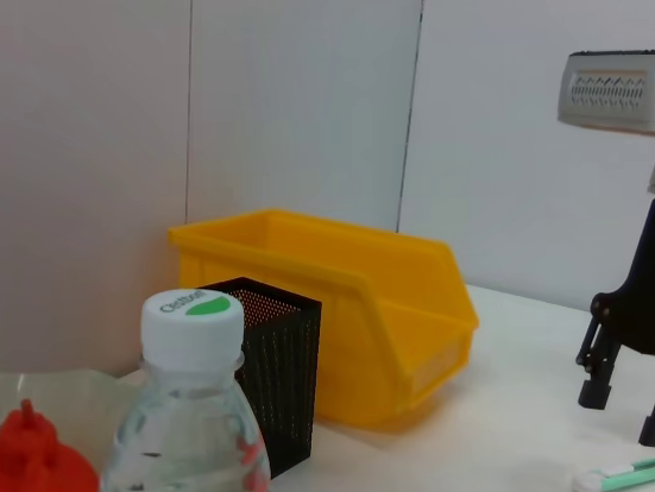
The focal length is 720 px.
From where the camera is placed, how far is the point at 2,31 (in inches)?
17.85

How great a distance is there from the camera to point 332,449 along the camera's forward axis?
1.632ft

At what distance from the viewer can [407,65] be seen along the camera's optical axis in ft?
3.003

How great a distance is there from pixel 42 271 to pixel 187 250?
0.357ft

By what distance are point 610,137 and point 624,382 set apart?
29.9 cm

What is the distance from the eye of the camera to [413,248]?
608 millimetres

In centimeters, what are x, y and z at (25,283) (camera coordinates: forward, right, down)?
(50.1, -21.0, 2.6)

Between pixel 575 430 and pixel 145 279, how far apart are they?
361 millimetres

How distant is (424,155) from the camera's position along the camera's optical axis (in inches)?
37.10

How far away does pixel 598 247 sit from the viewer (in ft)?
2.796

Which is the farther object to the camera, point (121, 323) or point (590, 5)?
point (590, 5)

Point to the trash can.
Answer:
(329,314)

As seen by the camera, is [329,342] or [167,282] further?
[167,282]

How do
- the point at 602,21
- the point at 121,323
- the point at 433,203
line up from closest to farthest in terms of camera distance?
the point at 121,323 → the point at 602,21 → the point at 433,203

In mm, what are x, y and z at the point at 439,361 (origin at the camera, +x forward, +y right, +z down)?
(544, 84, 87)

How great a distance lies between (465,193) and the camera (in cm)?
92.3

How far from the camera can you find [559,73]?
0.842 metres

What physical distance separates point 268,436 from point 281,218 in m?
0.272
